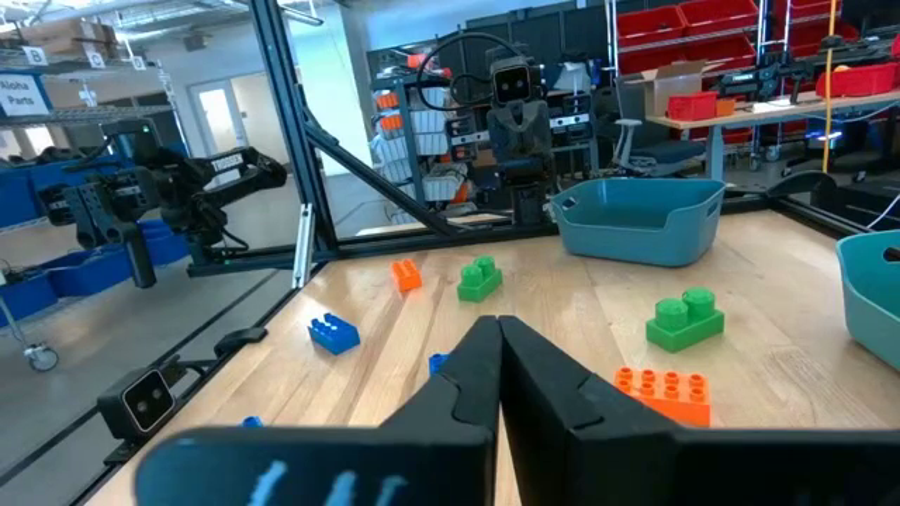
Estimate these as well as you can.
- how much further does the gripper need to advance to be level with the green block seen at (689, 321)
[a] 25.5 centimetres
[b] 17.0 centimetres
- [a]
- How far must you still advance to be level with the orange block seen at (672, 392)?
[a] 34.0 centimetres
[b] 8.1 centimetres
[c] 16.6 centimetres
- [c]
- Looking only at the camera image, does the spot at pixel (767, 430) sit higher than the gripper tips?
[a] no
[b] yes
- [a]
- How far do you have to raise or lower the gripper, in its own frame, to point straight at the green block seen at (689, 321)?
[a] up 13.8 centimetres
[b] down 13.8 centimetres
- [b]
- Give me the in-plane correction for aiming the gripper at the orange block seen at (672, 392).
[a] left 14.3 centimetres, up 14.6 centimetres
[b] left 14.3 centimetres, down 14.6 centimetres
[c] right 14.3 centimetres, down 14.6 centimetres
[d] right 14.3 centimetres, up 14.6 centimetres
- [c]
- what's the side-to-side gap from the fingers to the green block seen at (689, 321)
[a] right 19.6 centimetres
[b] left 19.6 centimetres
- [a]
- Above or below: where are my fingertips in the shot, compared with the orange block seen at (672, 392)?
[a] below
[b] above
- [b]
